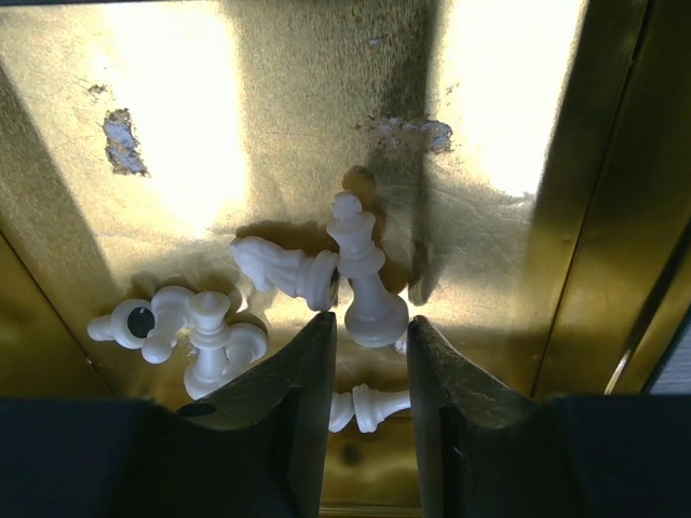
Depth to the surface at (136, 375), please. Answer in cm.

That's 18.7 cm.

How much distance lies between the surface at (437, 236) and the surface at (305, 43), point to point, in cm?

My estimate is 6.2 cm.

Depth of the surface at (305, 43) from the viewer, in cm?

10.3 cm.

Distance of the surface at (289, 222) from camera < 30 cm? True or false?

true

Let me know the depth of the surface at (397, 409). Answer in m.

It's roughly 0.171 m from the lens.

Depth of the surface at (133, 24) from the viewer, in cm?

About 10.4 cm from the camera.

